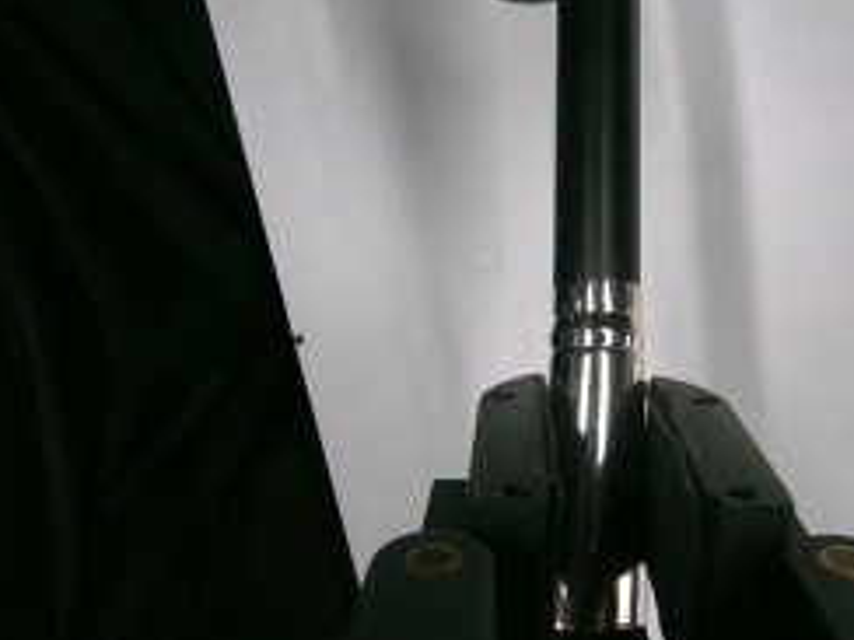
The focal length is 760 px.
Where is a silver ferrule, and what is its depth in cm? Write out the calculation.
Pixel: (596, 330)
Edge pixels: (596, 281), (596, 627)
Span in pixels = 627 - 281 = 346 px
Real span ≈ 3.8 cm
Distance = focal length · real span / span in pixels = 760 · 3.8 / 346 = 8.3 cm
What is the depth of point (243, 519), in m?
0.314
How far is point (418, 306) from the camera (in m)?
0.196
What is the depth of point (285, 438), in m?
0.312
